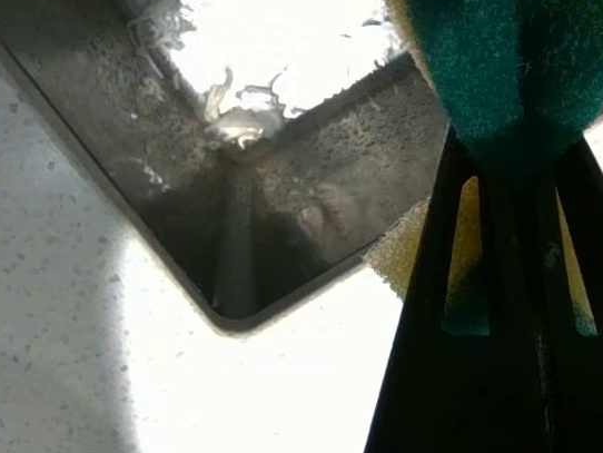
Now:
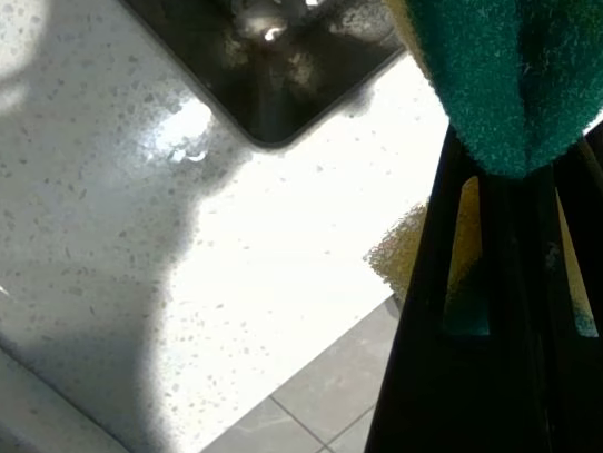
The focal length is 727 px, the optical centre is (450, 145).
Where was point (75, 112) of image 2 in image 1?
[31, 288]
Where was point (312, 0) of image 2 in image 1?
[290, 113]
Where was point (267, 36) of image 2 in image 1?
[240, 144]
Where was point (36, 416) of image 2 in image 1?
out of view
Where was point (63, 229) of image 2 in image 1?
[0, 400]
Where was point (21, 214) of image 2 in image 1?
out of view
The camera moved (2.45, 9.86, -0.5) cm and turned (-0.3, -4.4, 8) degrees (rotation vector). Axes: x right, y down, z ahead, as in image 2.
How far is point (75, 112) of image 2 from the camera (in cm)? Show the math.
Match in image 1: (31, 288)
Lens distortion: small
Corrected for the turn = (31, 288) rotated by (0.3, 4.4, -8) degrees = (125, 329)
Shift in y = 329 − 112 = 217 px
Pixels from centre = 329 − 145 = 184 px
Depth = (focal length × move down − pixels from centre × move ahead) / shift = (727 × 9.86 − 184 × (-0.5)) / 217 = (7168.22 − (-92)) / 217 = 7260.22 / 217 = 33.5 cm
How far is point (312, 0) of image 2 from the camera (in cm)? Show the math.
Match in image 1: (290, 113)
Lens distortion: small
Corrected for the turn = (290, 113) rotated by (0.3, 4.4, -8) degrees = (344, 128)
Shift in y = 128 − 0 = 128 px
Pixels from centre = 128 − 145 = -17 px
Depth = (focal length × move down − pixels from centre × move ahead) / shift = (727 × 9.86 − (-17) × (-0.5)) / 128 = (7168.22 − 8.5) / 128 = 7159.72 / 128 = 55.9 cm
